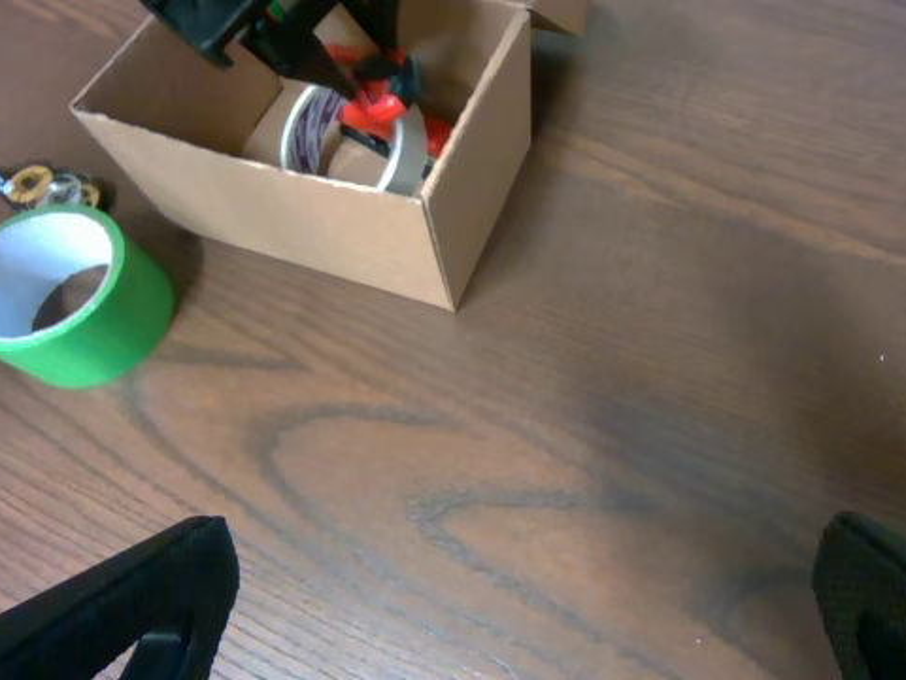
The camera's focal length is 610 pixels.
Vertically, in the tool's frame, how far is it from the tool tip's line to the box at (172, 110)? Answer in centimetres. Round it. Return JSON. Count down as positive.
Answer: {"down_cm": -4}
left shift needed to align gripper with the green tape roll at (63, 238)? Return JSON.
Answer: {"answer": true}
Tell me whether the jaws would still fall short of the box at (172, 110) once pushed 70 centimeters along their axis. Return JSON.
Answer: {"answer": false}
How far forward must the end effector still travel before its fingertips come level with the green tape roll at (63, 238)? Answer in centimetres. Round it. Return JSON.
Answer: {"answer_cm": 26}
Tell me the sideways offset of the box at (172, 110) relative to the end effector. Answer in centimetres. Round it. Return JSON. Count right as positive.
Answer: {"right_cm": -20}
